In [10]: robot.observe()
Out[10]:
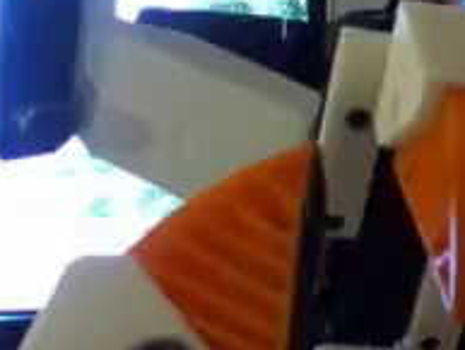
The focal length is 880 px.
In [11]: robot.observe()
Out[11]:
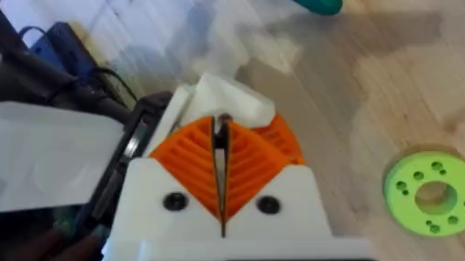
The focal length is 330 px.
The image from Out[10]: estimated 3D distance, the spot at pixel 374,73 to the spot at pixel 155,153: 0.11 metres
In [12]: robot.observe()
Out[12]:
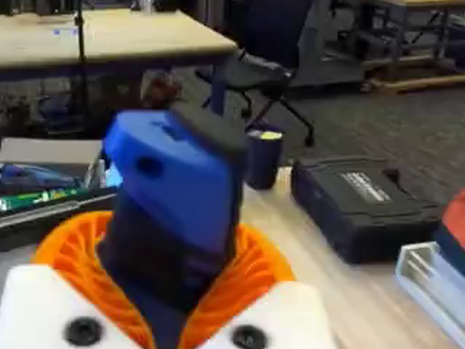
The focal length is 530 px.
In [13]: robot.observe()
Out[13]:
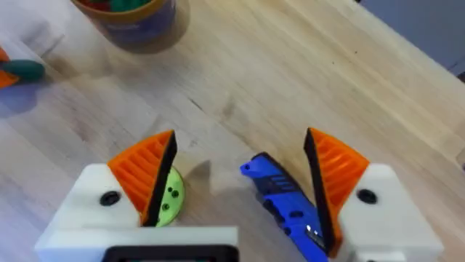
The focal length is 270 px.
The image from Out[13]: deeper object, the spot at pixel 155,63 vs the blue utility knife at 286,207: the spot at pixel 155,63
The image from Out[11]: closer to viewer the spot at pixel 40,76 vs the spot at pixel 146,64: the spot at pixel 40,76
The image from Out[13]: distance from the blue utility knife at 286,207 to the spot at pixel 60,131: 0.33 metres
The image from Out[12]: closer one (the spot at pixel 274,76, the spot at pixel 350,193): the spot at pixel 350,193
